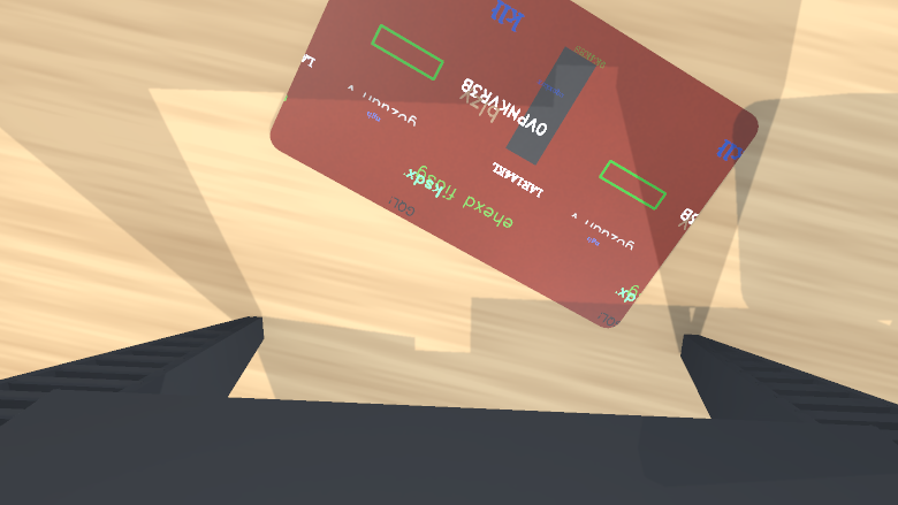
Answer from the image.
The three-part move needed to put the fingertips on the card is 8 mm right, 48 mm up and 1 mm back.
